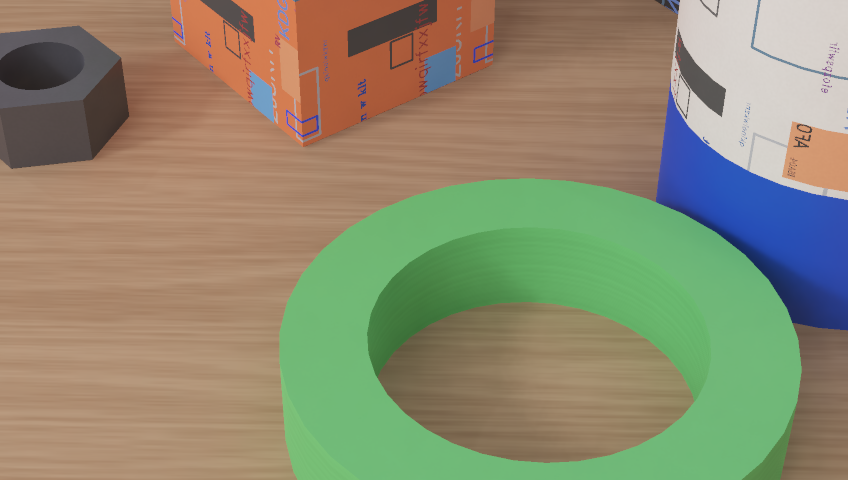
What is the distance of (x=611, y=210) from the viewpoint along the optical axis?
0.385 m

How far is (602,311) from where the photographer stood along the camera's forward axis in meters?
0.390

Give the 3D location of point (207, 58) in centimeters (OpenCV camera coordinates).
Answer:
(-6.5, -5.4, 47.2)

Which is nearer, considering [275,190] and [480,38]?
[275,190]

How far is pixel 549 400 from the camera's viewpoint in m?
0.369

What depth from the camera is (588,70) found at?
1.562ft

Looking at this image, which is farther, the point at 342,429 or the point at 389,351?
the point at 389,351

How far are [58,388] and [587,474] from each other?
5.13 inches

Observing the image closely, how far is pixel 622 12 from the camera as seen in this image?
50.2 centimetres

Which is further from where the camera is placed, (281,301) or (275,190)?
(275,190)

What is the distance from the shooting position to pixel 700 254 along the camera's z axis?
0.372 m

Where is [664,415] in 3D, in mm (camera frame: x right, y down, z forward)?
(56, 41, 365)

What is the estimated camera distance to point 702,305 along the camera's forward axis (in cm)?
35.8

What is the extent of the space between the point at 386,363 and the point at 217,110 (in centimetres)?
11.7

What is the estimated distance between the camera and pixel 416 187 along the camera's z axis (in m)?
0.431

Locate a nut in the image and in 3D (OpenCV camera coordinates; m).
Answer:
[63, 109], at (-0.097, -0.035, 0.428)

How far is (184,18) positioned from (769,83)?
0.194 m
